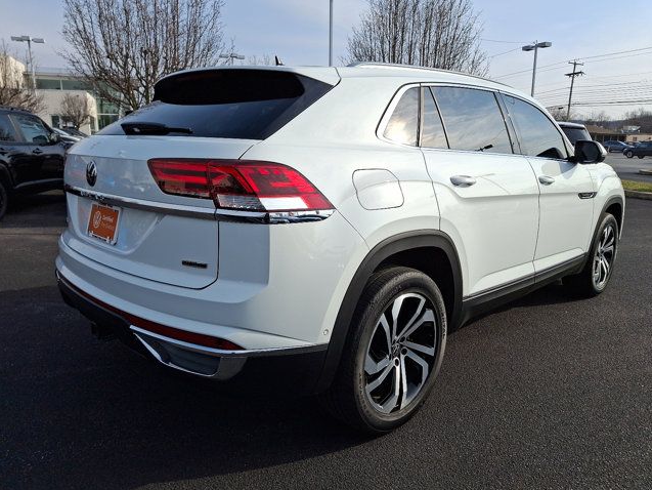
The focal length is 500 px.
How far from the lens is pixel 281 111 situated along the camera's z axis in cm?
217

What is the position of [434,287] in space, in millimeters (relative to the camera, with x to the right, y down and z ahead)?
(553, 216, 2554)

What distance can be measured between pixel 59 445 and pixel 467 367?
2334 millimetres

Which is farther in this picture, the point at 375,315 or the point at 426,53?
the point at 426,53

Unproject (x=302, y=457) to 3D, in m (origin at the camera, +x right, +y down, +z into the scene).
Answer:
(-0.11, 0.98, 2.32)

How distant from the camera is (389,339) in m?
2.42

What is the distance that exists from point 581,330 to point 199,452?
302cm

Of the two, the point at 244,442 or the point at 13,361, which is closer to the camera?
the point at 244,442

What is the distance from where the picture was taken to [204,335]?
1.92 meters

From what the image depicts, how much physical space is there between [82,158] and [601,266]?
4.41 metres

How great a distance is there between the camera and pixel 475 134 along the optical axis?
3.06 meters

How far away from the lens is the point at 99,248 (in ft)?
7.92

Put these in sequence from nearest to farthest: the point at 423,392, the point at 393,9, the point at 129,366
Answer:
the point at 423,392 → the point at 129,366 → the point at 393,9

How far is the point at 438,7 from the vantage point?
13.8 m

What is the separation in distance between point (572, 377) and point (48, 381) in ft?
10.4

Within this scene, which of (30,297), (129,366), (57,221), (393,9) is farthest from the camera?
(393,9)

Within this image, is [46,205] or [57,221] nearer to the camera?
[57,221]

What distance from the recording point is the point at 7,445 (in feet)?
7.71

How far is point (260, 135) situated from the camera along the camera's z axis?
2.04 m

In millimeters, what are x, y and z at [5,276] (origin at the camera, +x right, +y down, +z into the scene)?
(-3249, 317, 5093)

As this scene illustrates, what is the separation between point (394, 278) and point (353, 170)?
21.5 inches

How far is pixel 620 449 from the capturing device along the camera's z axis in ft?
7.82

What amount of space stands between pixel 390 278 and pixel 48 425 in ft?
6.07
